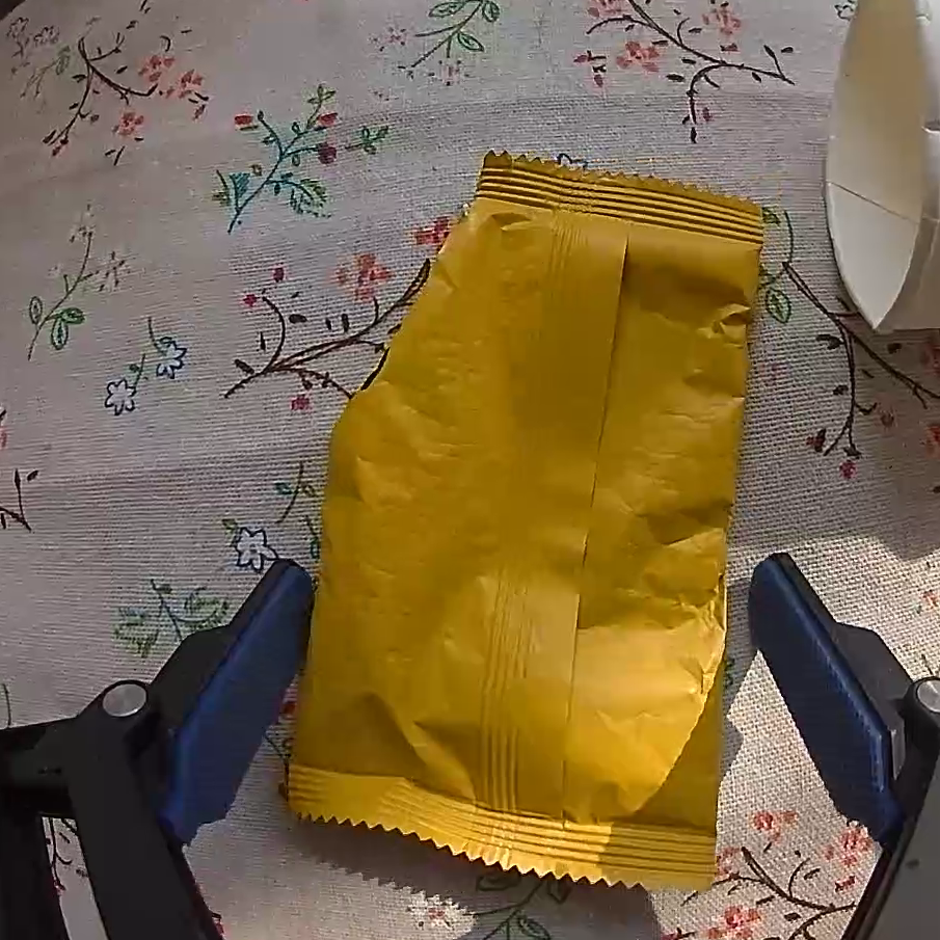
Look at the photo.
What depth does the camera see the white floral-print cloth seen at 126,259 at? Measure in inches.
Roughly 5.0 in.
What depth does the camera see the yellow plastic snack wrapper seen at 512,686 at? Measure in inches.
Roughly 3.7 in.
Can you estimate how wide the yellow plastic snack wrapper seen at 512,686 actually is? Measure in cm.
Roughly 6.9 cm.
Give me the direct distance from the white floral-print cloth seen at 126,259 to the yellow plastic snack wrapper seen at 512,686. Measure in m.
Roughly 0.125 m.
